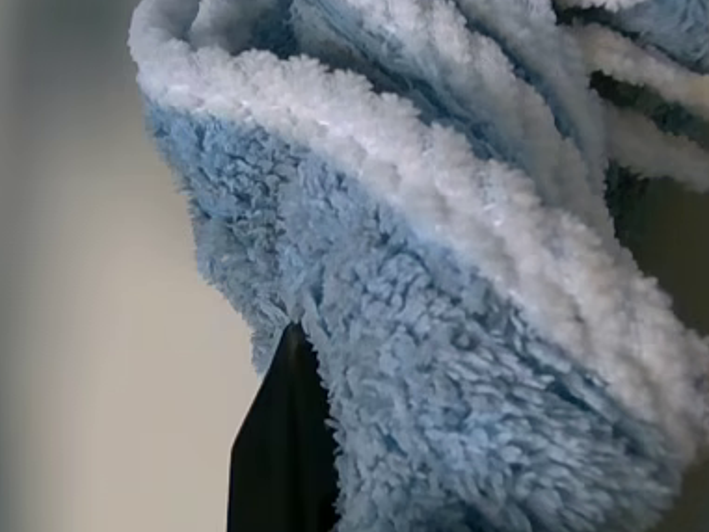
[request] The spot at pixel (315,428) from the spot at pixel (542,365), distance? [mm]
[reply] 32 mm.
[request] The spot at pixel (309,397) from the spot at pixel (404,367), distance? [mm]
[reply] 16 mm.
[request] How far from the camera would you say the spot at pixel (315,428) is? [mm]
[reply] 98 mm.
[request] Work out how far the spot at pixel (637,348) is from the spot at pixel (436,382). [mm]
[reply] 23 mm.
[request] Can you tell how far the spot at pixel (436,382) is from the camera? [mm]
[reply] 88 mm.
